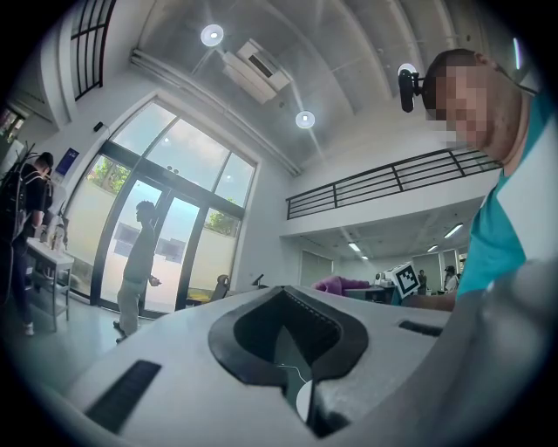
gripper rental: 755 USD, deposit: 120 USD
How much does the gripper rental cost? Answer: 755 USD
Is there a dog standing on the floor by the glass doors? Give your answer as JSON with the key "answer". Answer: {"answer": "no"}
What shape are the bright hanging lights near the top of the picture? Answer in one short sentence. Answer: The hanging lights look round.
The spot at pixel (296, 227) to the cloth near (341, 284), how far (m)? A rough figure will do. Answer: 3.4
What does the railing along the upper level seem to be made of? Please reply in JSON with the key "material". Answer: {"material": "metal"}
